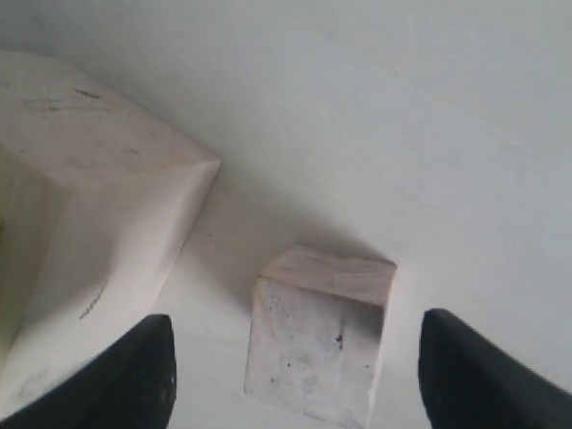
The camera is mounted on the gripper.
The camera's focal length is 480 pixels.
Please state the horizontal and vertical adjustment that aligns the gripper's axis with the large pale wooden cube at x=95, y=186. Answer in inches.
Left: 1.9 inches and up: 1.5 inches.
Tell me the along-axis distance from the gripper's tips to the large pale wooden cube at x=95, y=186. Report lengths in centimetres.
Roughly 1.2 centimetres.
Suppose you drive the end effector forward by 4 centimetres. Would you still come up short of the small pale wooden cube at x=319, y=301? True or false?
False.
